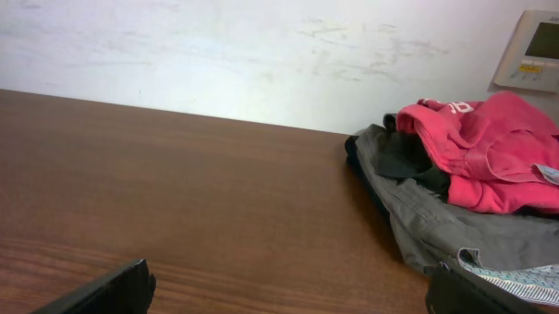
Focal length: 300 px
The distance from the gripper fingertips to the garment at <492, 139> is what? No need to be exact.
around 38 centimetres
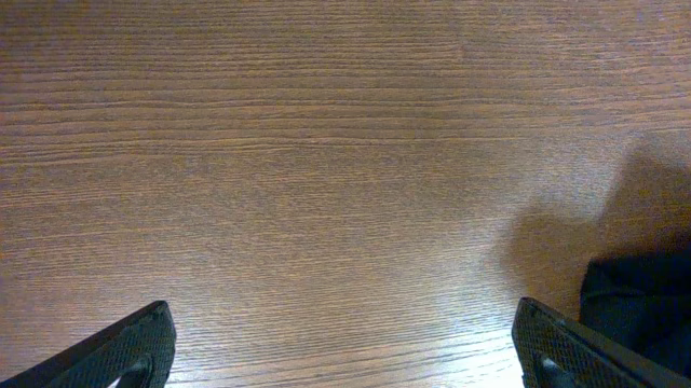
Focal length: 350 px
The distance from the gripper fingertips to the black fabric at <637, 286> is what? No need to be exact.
around 26 centimetres
